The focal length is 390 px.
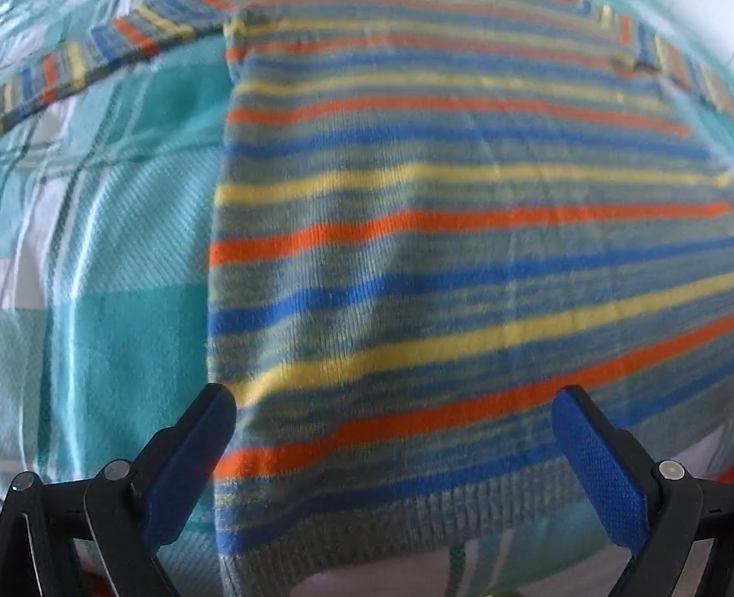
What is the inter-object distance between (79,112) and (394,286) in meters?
0.24

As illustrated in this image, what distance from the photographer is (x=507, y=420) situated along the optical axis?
0.415 ft

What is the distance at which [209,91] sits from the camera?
18.9cm

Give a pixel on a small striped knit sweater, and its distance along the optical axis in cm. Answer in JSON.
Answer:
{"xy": [460, 213], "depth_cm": 15.5}

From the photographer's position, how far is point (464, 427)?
125 millimetres

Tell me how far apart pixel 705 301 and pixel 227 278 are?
0.764 feet

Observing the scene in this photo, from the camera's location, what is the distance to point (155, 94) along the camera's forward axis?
0.19 m

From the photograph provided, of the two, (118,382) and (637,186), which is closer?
(118,382)

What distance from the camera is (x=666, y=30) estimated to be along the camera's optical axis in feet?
1.07

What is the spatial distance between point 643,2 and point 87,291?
0.79 metres

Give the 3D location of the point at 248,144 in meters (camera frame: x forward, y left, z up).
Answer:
(0.164, 0.056, 0.071)

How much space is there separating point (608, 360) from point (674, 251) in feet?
0.29

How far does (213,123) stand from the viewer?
17.6 centimetres

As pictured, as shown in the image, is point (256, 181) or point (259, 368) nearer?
point (259, 368)

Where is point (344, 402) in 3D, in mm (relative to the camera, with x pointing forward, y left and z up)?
(123, 7, -34)

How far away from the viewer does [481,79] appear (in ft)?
0.67

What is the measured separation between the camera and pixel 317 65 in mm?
201
